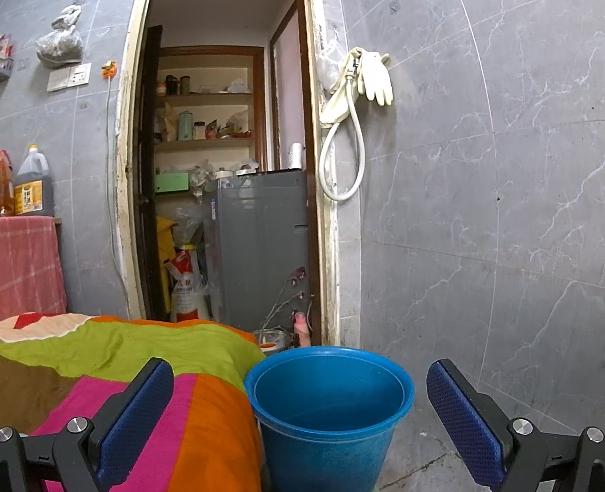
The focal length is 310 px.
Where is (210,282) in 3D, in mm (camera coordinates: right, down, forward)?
(-539, 211, 1720)

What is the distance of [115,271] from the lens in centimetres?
84.9

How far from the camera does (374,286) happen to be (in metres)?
1.079

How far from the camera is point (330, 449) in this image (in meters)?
0.319

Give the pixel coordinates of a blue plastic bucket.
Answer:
(329, 432)

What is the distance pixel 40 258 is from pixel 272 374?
0.683 meters

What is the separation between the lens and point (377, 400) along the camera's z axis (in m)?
0.500

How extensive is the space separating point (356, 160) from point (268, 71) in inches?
60.22

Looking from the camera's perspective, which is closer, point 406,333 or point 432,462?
point 432,462

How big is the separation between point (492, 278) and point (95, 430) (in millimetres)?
732

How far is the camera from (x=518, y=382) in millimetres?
505

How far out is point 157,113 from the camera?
193.5 cm

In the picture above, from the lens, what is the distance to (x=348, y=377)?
0.549 m

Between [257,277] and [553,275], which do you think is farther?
[257,277]

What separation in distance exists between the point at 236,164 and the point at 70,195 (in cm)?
160.1

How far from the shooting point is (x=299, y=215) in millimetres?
1476

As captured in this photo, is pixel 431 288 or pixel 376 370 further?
pixel 431 288

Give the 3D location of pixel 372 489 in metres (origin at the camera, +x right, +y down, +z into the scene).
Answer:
(0.128, 0.425, 0.400)
